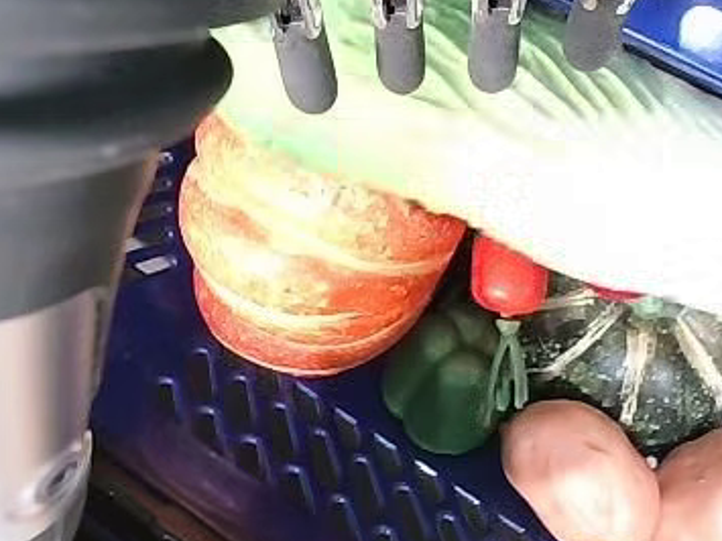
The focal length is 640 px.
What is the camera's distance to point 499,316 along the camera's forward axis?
13.80 inches

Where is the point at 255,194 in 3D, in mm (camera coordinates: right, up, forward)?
(-41, 30, 261)

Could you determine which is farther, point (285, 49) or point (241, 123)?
point (241, 123)

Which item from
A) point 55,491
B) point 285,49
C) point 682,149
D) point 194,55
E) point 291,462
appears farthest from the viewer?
point 291,462

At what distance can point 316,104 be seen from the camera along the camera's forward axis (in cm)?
17.7

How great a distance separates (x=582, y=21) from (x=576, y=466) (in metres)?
0.270

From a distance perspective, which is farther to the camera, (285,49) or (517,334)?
(517,334)

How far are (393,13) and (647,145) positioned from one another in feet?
0.368

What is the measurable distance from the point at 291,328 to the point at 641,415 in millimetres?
217

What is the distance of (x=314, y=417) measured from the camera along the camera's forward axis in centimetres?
36.6

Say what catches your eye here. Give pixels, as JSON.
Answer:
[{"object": "pepper", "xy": [450, 379]}, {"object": "dark squash", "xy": [651, 358]}]

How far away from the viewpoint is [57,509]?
0.298ft

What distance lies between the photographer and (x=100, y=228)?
67 millimetres

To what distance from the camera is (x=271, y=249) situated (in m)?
0.269

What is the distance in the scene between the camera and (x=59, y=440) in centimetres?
8.1

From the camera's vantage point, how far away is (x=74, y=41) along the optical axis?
0.052 m

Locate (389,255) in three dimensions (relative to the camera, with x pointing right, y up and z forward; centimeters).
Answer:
(1.2, 0.6, 26.8)

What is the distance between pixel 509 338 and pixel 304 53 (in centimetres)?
23.7
